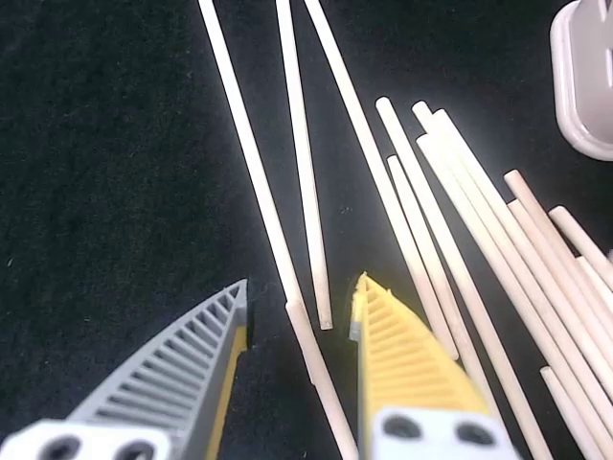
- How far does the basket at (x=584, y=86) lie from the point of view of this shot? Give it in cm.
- 16.5 cm.
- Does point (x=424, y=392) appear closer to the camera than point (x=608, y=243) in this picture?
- Yes.
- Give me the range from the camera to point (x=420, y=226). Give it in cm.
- 16.8 cm.
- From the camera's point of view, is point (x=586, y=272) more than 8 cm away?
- Yes.
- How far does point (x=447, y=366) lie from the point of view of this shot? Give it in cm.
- 9.7 cm.
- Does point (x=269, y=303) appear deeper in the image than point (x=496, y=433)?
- Yes.
